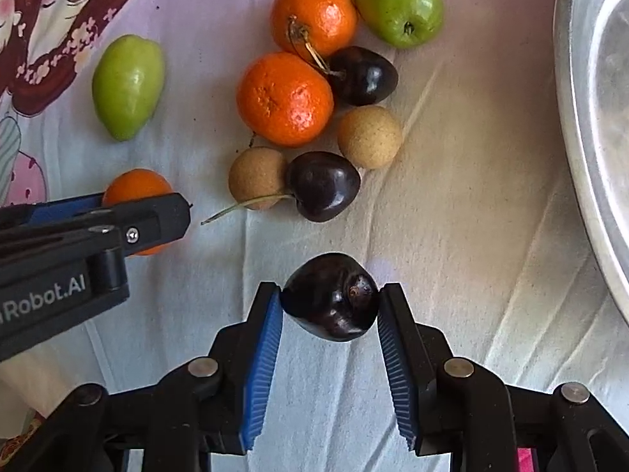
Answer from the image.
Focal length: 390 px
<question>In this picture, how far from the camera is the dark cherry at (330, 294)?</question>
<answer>Close to 0.110 meters.</answer>
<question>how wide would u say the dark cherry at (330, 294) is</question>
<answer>My estimate is 0.028 meters.</answer>
